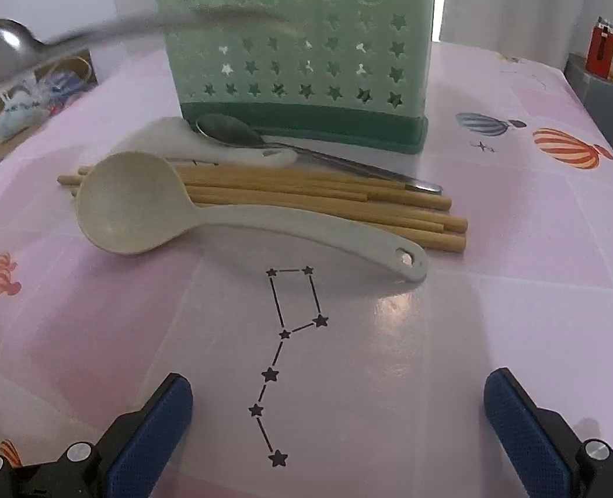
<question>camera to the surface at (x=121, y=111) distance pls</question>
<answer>approx. 12.8 inches</answer>
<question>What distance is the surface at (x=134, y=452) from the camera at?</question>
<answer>approx. 2.7 inches</answer>
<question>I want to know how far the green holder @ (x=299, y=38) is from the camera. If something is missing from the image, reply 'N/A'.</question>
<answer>approx. 7.3 inches</answer>
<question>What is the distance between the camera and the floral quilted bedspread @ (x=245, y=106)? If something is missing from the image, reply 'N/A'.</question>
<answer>N/A</answer>
